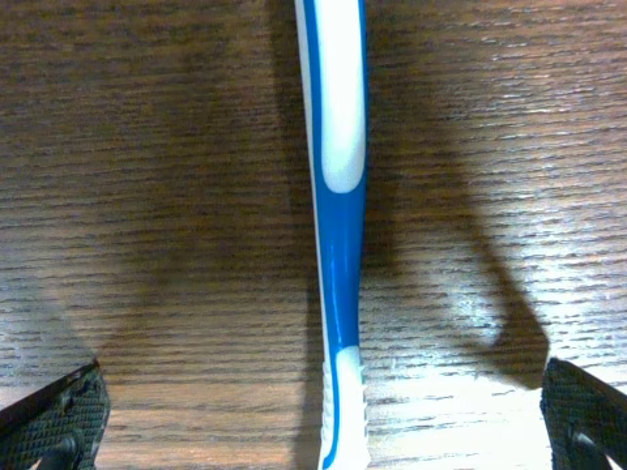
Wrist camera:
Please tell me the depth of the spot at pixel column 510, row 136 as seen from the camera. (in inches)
About 3.1 inches from the camera.
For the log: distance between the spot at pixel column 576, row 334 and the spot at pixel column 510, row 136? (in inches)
It comes to 2.0 inches.
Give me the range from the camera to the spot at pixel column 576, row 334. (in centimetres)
About 9.7 centimetres from the camera.
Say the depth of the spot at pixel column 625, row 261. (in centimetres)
The camera is 9.0 centimetres from the spot at pixel column 625, row 261.
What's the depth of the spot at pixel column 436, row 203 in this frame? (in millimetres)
Estimated at 84 millimetres.
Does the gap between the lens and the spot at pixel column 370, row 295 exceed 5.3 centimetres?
Yes
